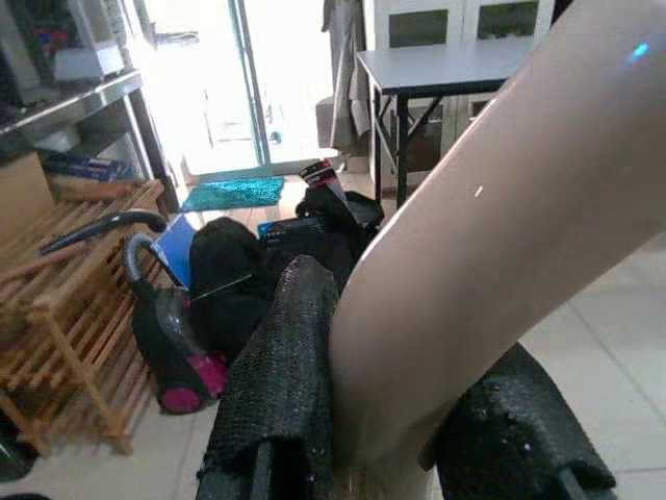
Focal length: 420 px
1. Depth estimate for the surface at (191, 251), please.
106.7 centimetres
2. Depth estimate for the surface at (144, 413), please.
107.0 centimetres
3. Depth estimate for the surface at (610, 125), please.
6.0 centimetres
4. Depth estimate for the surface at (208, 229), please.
112.4 centimetres
